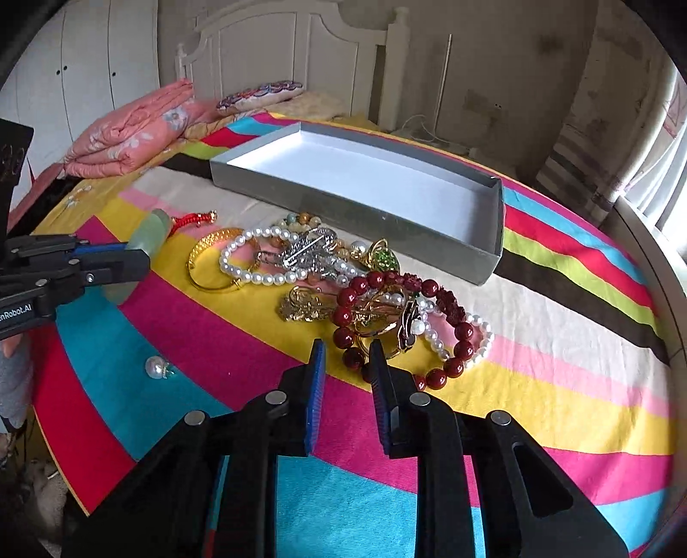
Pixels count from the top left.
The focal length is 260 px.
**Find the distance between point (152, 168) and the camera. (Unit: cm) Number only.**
30.3

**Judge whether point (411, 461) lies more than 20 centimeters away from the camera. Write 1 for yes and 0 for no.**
0

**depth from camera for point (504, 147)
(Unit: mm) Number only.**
816

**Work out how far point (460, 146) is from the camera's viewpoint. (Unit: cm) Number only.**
86.0

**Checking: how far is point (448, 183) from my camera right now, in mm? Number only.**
290

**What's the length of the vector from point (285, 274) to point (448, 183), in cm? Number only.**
23.8

